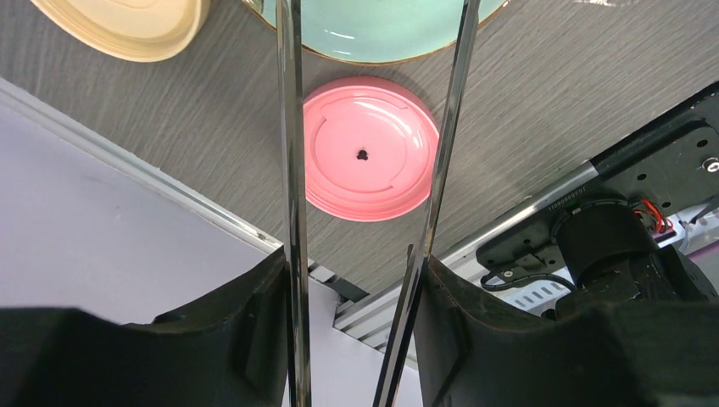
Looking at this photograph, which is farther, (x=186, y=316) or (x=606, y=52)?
(x=606, y=52)

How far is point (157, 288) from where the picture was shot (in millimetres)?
362

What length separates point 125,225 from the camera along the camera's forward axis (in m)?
0.37

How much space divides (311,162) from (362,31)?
115 millimetres

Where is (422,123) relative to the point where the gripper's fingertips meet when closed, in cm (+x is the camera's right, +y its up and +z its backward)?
(4.8, 7.8, -11.7)

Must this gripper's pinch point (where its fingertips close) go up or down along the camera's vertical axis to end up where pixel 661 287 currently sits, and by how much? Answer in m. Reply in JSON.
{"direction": "down", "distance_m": 0.027}

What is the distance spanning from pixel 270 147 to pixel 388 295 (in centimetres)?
22.0

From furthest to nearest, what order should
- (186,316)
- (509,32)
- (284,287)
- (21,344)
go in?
(509,32) > (284,287) > (186,316) > (21,344)

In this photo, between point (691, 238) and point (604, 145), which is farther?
point (691, 238)

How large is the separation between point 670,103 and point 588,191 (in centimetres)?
7.9

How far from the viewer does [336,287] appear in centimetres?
45.5

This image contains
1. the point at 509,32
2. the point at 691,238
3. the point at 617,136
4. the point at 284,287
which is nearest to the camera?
the point at 284,287

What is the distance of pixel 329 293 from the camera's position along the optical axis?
1.592ft

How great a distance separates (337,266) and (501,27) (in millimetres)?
271

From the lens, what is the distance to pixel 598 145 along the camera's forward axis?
276mm

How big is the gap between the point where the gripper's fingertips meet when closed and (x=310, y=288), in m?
0.34

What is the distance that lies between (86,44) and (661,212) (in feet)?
1.53

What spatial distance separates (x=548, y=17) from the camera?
0.22 metres

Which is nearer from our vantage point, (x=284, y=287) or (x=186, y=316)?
(x=186, y=316)

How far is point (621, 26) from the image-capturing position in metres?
0.22

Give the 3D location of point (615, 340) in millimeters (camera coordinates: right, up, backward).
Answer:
(24, -12, -33)

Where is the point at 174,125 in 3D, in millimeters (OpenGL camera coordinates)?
(-152, 66, -300)

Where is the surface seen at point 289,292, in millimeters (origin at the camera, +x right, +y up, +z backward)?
(-23, -28, -120)

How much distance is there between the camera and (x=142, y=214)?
1.283ft

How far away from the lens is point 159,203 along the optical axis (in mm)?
408

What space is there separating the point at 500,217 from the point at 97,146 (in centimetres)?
39.8

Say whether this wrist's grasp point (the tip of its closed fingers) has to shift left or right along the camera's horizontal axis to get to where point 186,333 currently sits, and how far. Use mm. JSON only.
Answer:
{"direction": "left", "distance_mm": 21}
